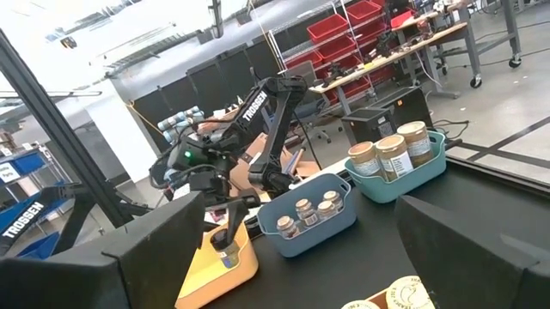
Prompt: Tell me if the tan-lidded jar @ x=413, y=130 is wider than 0.021 meters. Write 1 for yes and 0 for no.
Response: 1

Prompt: Length of the tan-lidded jar @ x=413, y=130?
Response: 0.094 meters.

Prompt: Tell me the distance from the viewpoint to the yellow tray @ x=198, y=287.
Response: 0.534 meters from the camera.

Prompt: Find the depth of the dark lid.
Response: About 0.547 meters.

